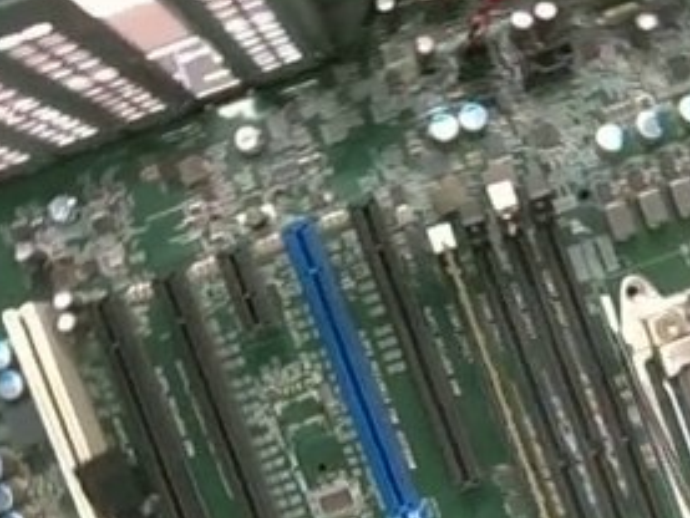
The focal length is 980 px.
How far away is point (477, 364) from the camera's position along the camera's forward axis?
0.291m

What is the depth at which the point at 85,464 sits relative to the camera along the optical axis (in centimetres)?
28.4

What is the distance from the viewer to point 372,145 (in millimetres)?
300

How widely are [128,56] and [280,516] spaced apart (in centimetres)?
13.7

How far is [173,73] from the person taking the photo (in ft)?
0.888

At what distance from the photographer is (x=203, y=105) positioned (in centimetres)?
30.4

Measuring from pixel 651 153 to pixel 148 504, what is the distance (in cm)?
18.1

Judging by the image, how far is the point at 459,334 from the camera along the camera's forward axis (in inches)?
11.54

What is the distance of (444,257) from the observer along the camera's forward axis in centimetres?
29.2

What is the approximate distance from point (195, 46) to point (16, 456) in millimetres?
137

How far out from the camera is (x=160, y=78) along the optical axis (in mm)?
271

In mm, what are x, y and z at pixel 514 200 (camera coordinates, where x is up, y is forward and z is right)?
(17, 275, 48)

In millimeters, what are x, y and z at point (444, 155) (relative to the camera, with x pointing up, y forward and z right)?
(31, 297, 30)

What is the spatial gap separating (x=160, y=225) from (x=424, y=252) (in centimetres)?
7.9

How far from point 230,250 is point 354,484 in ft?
0.258

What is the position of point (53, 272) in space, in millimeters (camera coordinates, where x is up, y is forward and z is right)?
(-5, 309, -85)

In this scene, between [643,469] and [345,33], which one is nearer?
[643,469]

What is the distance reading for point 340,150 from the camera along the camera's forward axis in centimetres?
30.2

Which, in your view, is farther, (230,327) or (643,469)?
(230,327)

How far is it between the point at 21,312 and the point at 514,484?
0.151 meters
